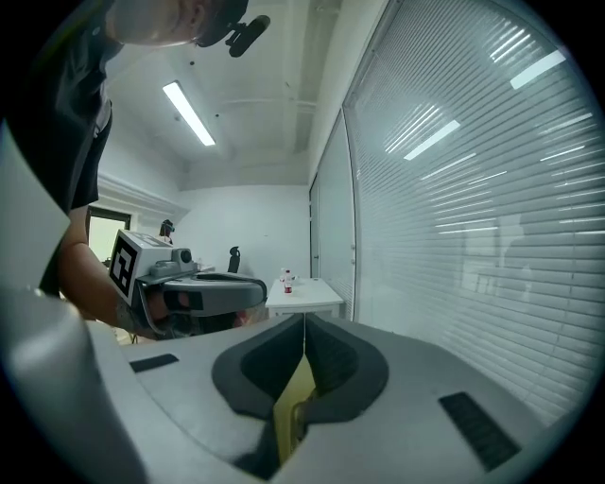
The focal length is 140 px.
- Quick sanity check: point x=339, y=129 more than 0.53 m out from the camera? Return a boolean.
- True
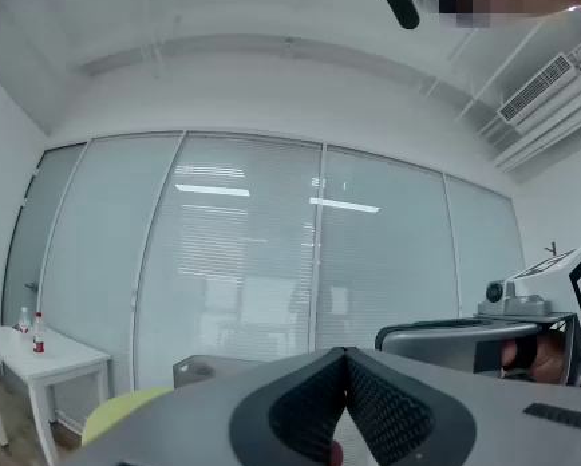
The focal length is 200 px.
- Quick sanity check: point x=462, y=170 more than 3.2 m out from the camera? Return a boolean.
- False
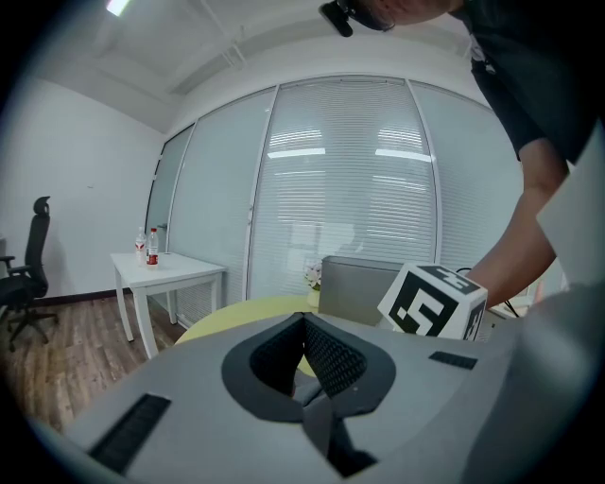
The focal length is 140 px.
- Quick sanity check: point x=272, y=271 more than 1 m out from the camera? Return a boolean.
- False
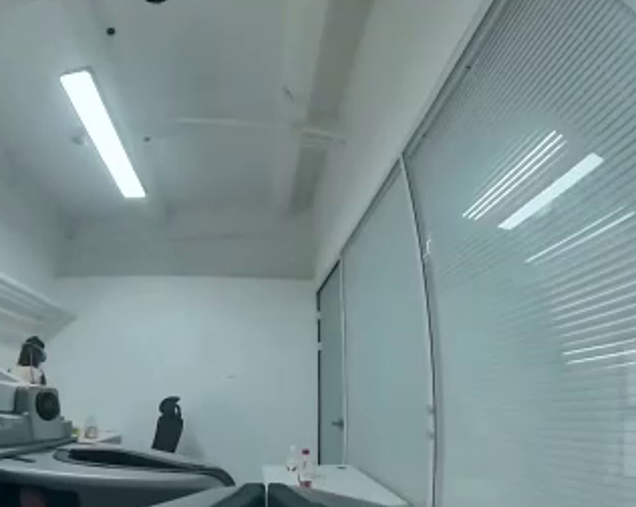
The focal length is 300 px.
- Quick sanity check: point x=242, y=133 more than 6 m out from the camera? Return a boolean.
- False
